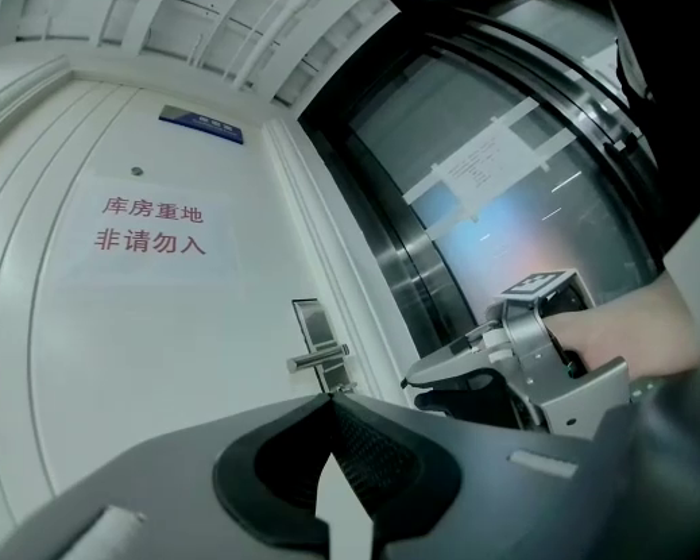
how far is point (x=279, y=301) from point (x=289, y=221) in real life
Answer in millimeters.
267 mm
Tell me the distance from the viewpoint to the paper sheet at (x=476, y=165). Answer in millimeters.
669 mm
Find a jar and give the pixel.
not visible
